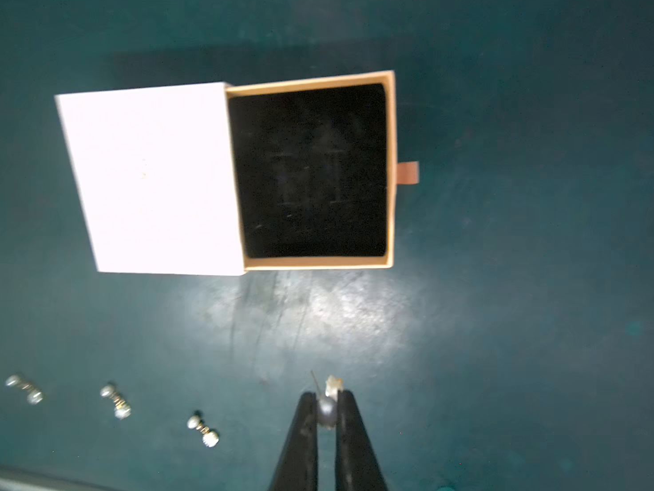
1. the depth at the white sleeve seen at (148, 178)? Measure in cm. Digits only.
16.1
2. What's the range from the camera to the point at (633, 407)? Measure in cm. Digits only.
19.9
3. Now determine: the point at (250, 201) or the point at (493, 362), which is farther from the camera?
point at (493, 362)
4. Which is nearer to the camera, would you say: the point at (180, 438) or the point at (522, 222)?
point at (522, 222)
5. What is the distance between the camera and the point at (239, 95)? Measure in cm. Digits only.
15.2
6. Tell me how far into the scene the point at (247, 3) sits, measured from the camera. Measure in cm. Digits only.
16.3
7. Tell me how far it is between the point at (239, 95) and the white sleeve seen at (148, 178). Measure in cm. Digits only.
6.6
